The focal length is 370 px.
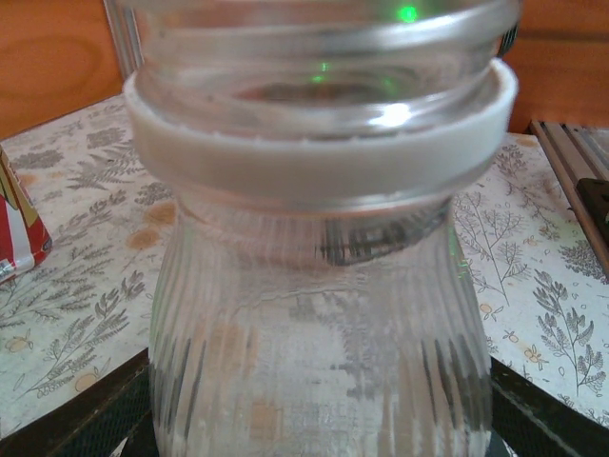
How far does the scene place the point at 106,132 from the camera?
52.8 cm

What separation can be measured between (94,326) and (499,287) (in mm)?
294

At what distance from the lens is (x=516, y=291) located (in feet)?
0.92

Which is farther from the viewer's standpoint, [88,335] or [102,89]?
[102,89]

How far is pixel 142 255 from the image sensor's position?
309mm

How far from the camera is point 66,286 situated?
279 millimetres

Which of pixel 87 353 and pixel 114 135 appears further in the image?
pixel 114 135

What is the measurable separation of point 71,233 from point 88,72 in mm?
475

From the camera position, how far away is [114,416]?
0.209ft

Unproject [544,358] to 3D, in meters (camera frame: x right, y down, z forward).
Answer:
(0.151, 0.082, 0.231)

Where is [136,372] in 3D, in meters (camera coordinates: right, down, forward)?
(-0.033, 0.028, 0.072)

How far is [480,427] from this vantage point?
0.08 metres

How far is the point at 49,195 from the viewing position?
38.6cm

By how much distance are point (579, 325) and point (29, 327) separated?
14.79 inches

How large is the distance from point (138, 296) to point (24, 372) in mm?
78

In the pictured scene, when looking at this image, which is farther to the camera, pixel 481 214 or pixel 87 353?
pixel 481 214

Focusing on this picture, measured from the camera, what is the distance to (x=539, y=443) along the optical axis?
5.6 cm
